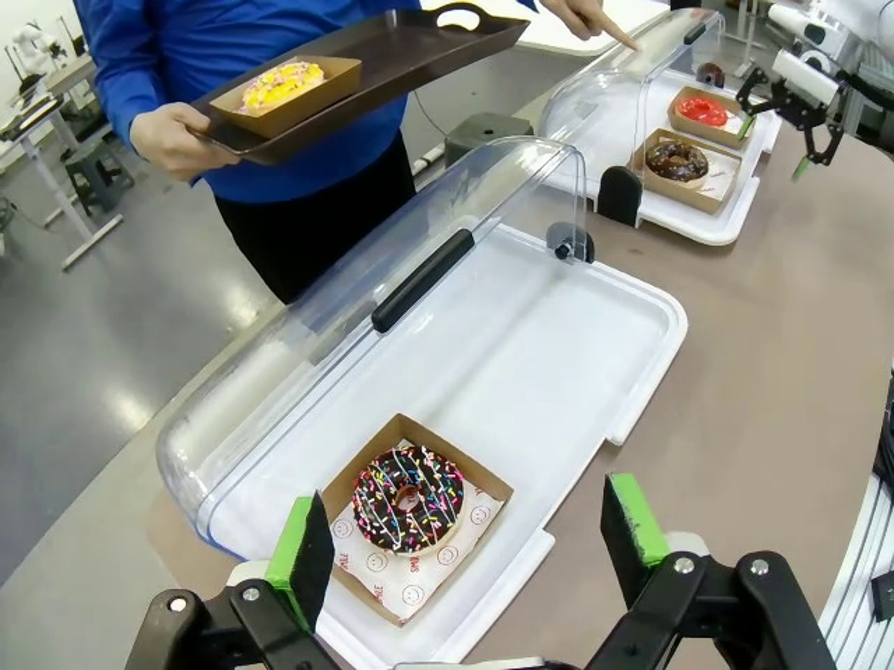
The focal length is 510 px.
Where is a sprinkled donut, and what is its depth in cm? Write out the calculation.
Position in the image: (408, 492)
Opposite edges: (381, 548), (433, 452)
Span in pixels = √((433 - 381)² + (548 - 452)²) = 109 px
True span ≈ 9.0 cm
Distance from the camera = focal length · true span / span in pixels = 510 · 9.0 / 109 = 42.1 cm
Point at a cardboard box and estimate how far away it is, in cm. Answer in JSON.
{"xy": [342, 70], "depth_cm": 42.3}
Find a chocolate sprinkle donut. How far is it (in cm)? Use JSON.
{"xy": [678, 161], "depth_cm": 62.0}
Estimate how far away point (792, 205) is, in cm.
58.8
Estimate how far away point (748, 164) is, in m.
0.63
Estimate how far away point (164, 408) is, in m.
1.69
